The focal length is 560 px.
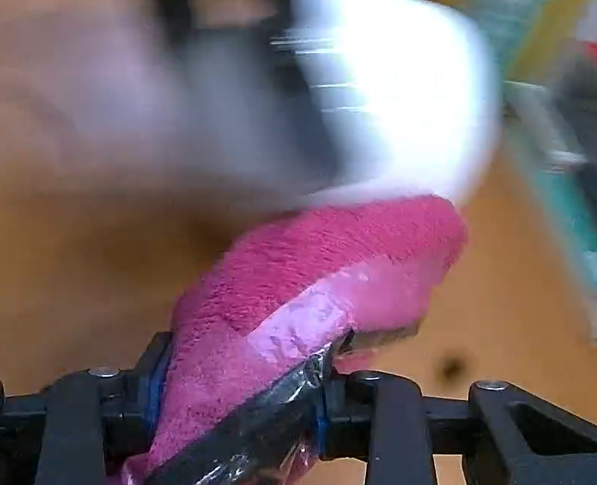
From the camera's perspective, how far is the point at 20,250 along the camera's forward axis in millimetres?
215

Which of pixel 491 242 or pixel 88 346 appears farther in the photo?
pixel 491 242

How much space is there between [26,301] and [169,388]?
0.424 feet

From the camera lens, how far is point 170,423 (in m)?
0.098

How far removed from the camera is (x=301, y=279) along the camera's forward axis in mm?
119

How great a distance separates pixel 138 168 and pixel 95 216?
33 millimetres

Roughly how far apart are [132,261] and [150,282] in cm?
1.2

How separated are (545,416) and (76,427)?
0.073 meters

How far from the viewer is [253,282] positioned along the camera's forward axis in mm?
117

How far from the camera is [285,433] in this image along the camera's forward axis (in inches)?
4.02

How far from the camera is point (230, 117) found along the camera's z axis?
15.7cm

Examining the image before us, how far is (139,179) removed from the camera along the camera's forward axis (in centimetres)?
24.7

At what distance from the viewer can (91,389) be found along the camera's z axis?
0.087 m

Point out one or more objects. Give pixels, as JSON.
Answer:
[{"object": "bowl", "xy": [390, 88]}]

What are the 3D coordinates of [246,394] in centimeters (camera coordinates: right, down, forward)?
(-0.9, 2.8, 10.3)

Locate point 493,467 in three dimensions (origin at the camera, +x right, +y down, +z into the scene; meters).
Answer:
(0.029, 0.033, 0.075)
